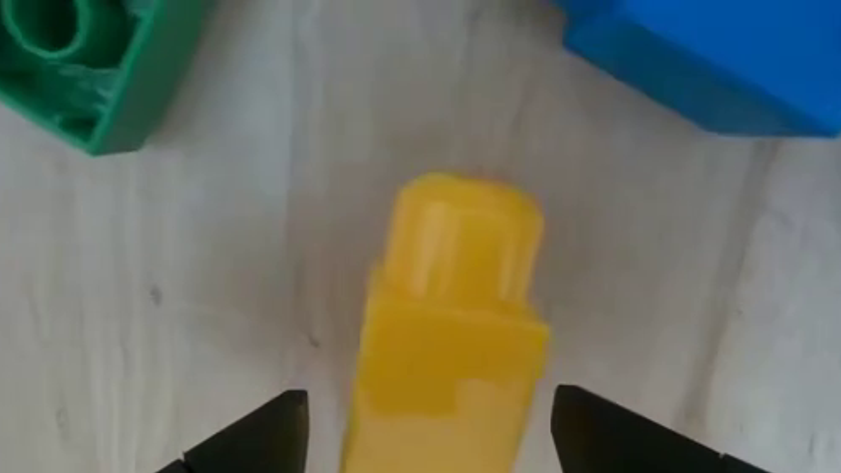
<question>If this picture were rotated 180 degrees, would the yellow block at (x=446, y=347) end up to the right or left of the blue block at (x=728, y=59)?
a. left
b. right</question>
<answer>b</answer>
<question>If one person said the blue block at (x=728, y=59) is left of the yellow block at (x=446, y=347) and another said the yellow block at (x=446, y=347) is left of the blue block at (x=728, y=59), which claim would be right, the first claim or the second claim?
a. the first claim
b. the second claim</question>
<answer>b</answer>
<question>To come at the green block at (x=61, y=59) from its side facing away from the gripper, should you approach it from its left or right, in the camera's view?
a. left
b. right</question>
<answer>a</answer>
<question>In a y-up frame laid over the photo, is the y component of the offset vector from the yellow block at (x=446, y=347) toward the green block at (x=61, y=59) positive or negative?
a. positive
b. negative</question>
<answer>a</answer>
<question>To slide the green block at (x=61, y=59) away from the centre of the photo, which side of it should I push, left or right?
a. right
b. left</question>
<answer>a</answer>
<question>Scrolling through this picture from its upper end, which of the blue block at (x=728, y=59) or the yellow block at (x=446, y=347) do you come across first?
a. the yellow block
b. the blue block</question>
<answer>b</answer>
